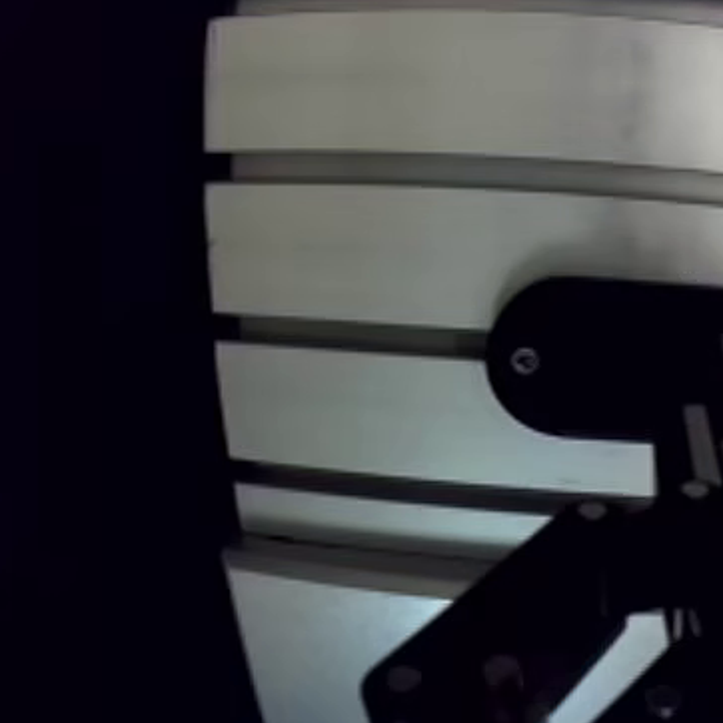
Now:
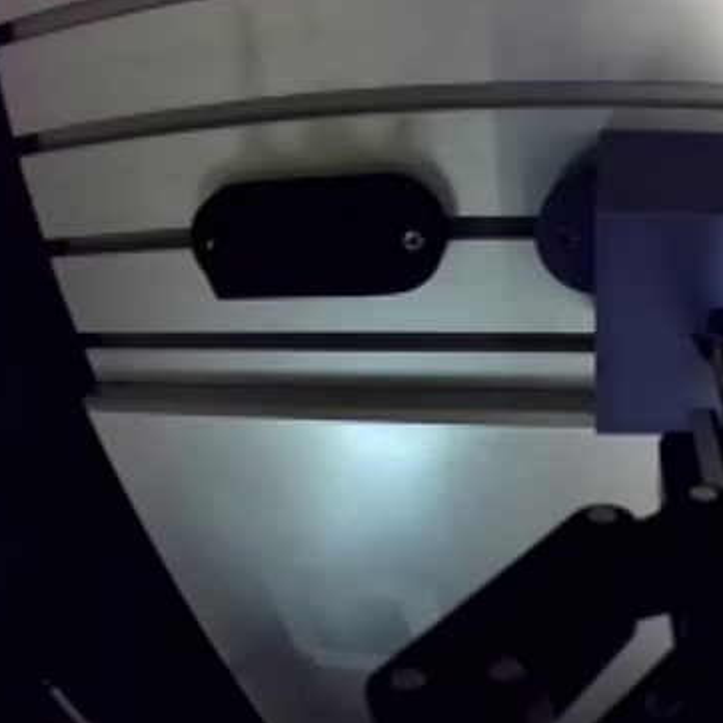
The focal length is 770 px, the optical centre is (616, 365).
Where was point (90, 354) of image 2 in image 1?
[241, 492]
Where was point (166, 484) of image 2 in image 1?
[324, 683]
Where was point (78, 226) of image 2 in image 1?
[284, 304]
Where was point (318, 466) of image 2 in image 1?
hidden
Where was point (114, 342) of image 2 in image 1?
[285, 480]
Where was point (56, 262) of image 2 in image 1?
[223, 350]
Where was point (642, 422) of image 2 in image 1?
out of view
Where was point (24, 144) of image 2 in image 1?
[216, 167]
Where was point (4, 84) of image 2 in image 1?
[211, 71]
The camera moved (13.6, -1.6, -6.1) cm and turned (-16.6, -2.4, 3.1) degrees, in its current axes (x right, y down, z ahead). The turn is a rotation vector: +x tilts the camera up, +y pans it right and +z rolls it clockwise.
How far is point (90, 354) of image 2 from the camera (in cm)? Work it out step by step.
Same point in image 1: (241, 492)
Lens distortion: too large to triangulate
Depth by eye ≈ 30.5 cm
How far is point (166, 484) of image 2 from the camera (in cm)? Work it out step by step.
Same point in image 1: (324, 683)
Lens distortion: too large to triangulate
Depth by eye ≈ 33.5 cm
